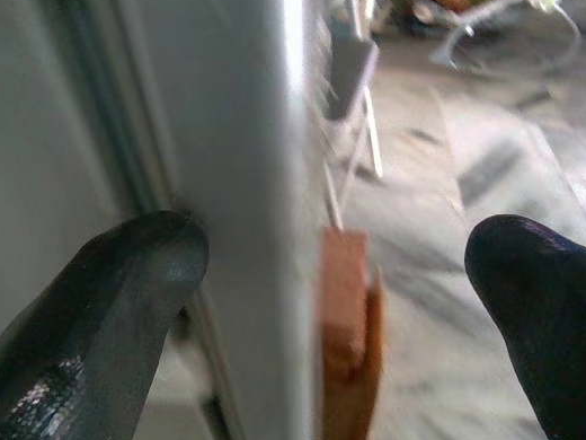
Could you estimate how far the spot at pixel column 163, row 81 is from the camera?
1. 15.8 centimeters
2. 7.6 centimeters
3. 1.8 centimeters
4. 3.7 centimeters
2.
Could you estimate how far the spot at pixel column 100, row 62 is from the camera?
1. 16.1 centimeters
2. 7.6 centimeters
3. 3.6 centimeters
2.
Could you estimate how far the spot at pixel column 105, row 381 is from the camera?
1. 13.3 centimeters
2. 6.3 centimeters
2.
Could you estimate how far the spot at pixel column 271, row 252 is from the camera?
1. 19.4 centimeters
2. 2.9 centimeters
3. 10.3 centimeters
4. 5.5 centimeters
3.
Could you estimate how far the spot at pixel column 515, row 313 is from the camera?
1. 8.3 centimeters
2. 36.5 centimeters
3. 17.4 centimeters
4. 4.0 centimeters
1.
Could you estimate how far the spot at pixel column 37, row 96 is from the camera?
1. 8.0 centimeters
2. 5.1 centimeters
1.
